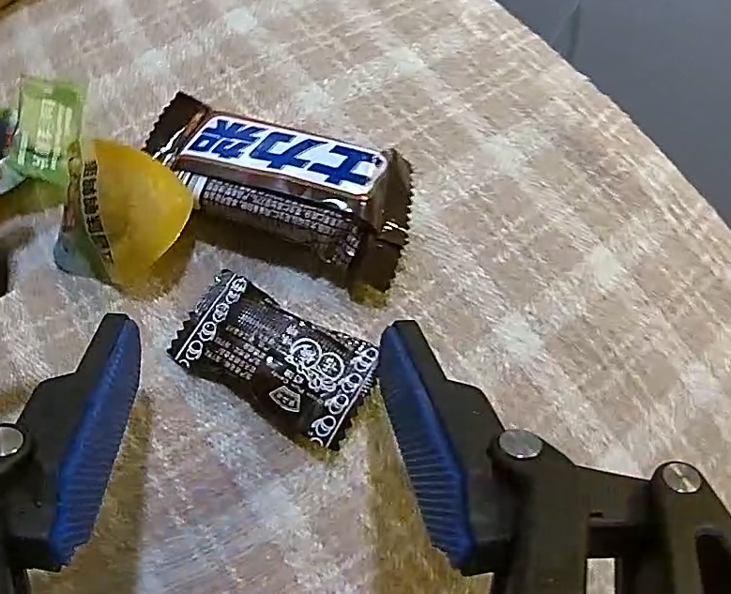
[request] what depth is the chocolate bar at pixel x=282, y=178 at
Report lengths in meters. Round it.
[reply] 0.15 m.
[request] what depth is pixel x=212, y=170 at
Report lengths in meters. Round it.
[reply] 0.15 m.
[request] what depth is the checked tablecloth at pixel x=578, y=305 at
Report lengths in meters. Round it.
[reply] 0.16 m.
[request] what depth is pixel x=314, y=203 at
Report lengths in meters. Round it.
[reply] 0.14 m.
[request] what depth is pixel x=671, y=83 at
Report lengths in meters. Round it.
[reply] 0.54 m.
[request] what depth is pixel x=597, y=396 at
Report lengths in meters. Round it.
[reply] 0.15 m.
